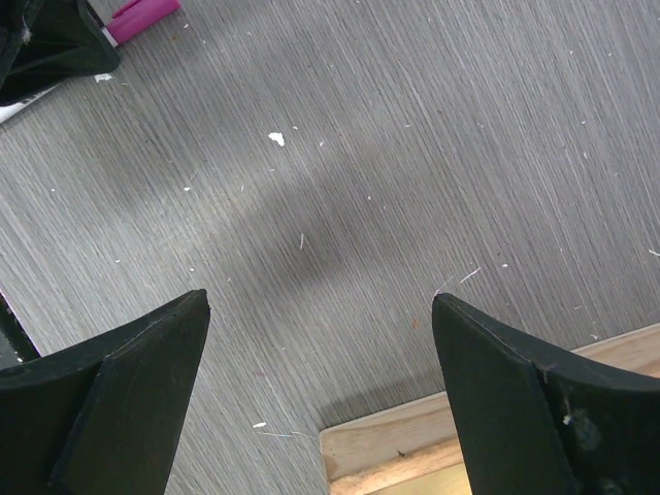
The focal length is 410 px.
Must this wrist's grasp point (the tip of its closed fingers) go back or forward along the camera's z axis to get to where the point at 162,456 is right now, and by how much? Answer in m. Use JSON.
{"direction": "back", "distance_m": 0.041}

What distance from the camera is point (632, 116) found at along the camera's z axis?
10.60 inches

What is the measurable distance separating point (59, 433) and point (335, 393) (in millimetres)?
218

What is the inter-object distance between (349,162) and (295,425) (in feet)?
0.576

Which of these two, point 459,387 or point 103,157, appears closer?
point 459,387

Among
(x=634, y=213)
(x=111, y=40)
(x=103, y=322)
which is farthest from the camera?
(x=634, y=213)

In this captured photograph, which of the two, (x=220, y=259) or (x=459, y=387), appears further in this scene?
(x=220, y=259)

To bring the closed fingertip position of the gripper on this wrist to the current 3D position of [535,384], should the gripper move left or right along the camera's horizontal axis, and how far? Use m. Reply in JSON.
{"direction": "right", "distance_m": 0.042}

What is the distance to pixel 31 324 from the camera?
24.5cm

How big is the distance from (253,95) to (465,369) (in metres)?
0.201

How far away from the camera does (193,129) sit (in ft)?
0.797

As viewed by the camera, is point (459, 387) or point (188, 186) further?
point (188, 186)

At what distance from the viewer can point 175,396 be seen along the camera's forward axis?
118 mm

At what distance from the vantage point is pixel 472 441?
0.109 m

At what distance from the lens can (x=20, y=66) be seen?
0.173m

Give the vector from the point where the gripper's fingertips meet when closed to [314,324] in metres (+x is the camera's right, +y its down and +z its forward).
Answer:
(-0.005, 0.029, 0.113)

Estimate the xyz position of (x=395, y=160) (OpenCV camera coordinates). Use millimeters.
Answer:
(45, -58, 257)

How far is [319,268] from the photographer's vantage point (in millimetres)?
259

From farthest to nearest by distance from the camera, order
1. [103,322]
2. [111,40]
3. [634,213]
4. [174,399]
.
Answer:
[634,213]
[103,322]
[111,40]
[174,399]

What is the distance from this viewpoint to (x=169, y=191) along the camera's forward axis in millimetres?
245

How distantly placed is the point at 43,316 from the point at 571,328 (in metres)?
0.347

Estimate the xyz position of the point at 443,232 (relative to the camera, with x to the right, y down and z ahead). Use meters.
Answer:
(0.078, -0.013, 0.265)

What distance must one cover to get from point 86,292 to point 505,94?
0.292 metres

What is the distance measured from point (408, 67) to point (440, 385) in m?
0.209

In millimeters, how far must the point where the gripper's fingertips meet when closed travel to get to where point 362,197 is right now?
123

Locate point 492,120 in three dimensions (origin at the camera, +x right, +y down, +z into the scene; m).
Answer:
(0.109, -0.085, 0.260)

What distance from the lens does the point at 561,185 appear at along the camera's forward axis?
0.269m
